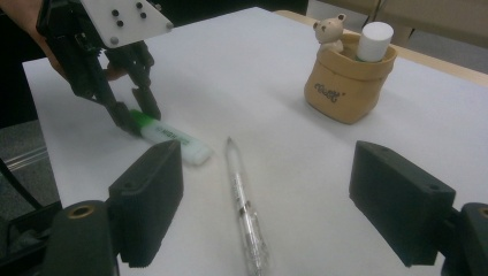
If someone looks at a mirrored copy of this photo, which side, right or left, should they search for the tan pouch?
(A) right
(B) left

B

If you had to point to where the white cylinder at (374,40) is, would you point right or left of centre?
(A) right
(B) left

A

